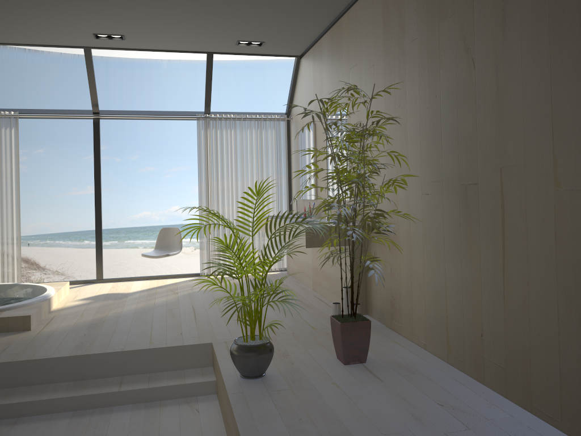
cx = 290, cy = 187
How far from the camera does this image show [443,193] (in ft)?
10.1

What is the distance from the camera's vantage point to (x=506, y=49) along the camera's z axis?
248cm

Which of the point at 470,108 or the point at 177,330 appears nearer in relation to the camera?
the point at 470,108

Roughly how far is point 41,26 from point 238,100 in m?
11.9

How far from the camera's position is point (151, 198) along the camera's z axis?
53.6 ft

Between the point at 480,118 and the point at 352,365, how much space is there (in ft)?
5.37

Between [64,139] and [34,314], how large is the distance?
12496mm

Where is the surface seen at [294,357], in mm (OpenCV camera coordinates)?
(24, 1097, 3241)

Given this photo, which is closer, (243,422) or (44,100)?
(243,422)

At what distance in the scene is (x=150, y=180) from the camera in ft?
53.6

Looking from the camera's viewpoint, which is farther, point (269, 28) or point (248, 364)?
point (269, 28)

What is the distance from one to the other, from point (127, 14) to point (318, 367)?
11.7ft

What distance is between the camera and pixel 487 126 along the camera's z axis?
2.64 m

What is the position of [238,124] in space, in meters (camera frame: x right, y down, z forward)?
(-0.69, -0.84, 6.62)

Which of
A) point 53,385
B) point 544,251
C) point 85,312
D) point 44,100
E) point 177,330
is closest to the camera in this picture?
point 544,251

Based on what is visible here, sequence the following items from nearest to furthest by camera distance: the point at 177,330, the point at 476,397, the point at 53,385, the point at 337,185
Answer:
the point at 476,397 < the point at 337,185 < the point at 53,385 < the point at 177,330

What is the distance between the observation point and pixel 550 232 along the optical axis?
2228 mm

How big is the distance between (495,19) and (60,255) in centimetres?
1536

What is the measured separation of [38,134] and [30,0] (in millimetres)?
12055

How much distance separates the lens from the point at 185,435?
2787 millimetres

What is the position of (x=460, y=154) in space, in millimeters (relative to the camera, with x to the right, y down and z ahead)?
(979, -194, 2895)

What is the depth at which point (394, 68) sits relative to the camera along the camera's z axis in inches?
146

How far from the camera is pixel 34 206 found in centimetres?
1495
